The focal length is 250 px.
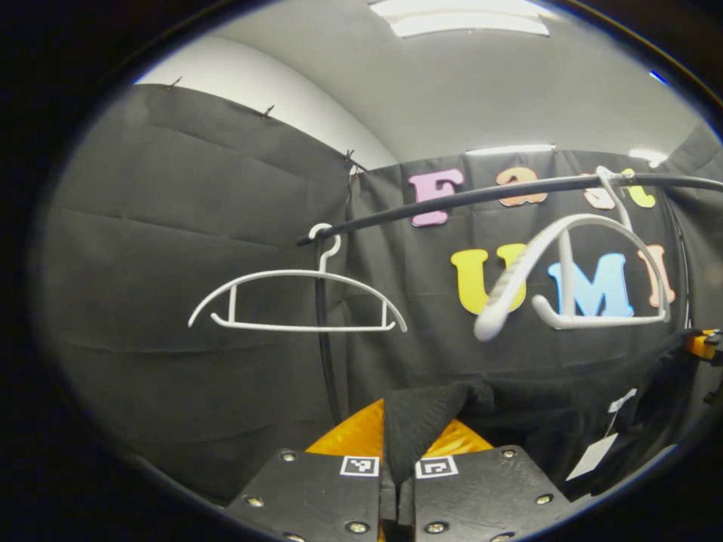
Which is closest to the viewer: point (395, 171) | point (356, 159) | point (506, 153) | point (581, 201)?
point (581, 201)

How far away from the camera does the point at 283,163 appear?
1.026 metres

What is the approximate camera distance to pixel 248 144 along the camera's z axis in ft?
2.853

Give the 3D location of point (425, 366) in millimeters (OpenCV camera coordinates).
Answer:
(243, 437, 865)

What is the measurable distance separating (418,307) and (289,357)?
0.581 metres

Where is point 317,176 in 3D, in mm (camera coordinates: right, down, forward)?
(-254, -578, 1206)

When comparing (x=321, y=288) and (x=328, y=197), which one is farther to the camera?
(x=328, y=197)

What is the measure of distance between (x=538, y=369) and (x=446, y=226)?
2.646 ft

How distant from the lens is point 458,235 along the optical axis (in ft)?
3.291

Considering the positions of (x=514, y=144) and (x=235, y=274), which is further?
(x=514, y=144)

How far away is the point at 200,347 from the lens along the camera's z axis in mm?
598

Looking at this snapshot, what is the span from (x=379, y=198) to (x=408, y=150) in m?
1.821

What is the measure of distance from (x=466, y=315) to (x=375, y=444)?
888 mm

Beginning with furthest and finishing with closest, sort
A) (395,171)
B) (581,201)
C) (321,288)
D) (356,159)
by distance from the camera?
(356,159), (395,171), (581,201), (321,288)

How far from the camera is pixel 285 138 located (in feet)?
3.454

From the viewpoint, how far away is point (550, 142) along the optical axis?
1688 millimetres

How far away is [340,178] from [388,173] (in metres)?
0.297

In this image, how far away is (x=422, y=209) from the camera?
0.317 metres

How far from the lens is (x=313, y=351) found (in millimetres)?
956

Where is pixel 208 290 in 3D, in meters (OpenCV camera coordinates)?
(-0.498, 0.069, 0.666)

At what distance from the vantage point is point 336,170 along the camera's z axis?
1344 millimetres

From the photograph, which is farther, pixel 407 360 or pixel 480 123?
pixel 480 123

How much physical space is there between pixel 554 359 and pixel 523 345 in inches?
5.72
